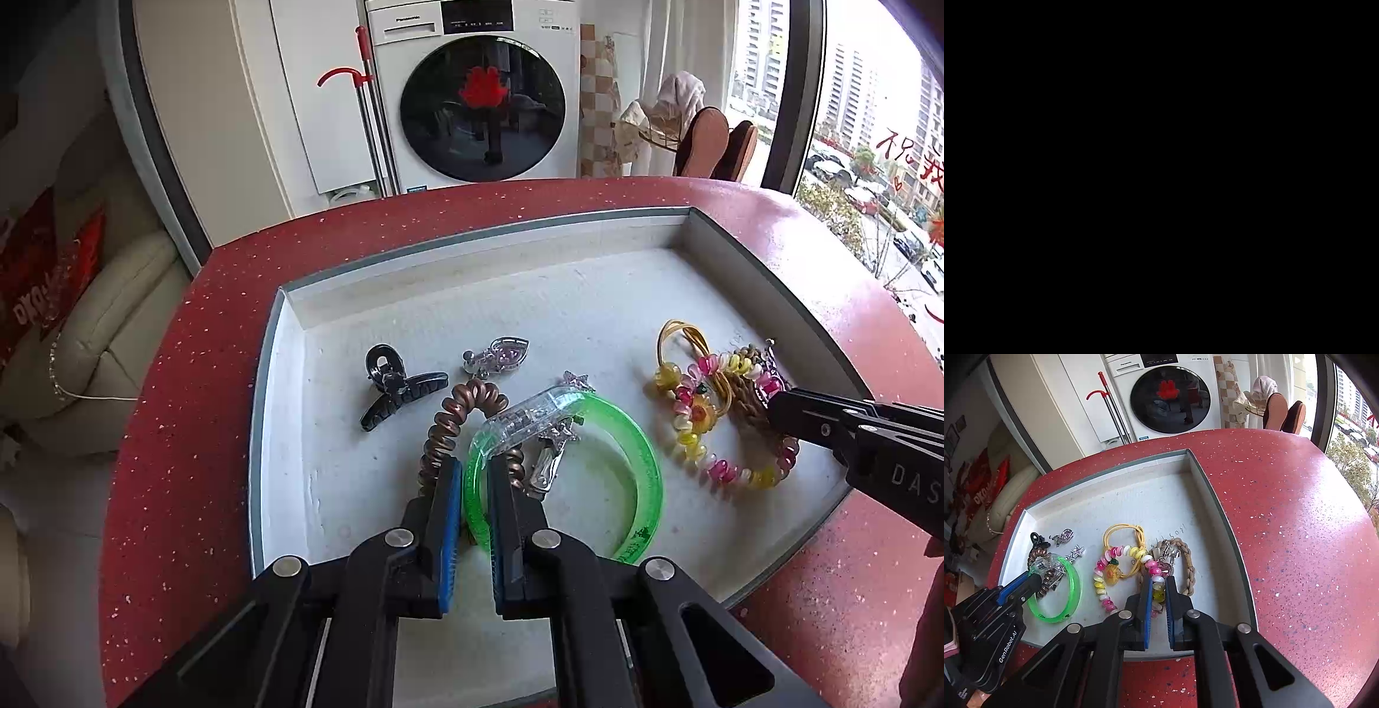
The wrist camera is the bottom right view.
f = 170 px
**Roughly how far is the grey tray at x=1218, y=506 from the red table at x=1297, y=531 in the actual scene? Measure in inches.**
About 4.0in apart.

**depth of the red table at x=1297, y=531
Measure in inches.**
5.3in.

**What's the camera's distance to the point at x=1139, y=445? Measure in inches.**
That's 11.7in.

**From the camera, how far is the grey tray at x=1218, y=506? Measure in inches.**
Roughly 5.2in from the viewpoint.

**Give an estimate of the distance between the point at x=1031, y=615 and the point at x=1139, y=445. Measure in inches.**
About 13.4in, straight-line.

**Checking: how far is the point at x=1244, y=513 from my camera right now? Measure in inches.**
Looks like 6.3in.

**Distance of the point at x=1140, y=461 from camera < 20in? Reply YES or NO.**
YES.

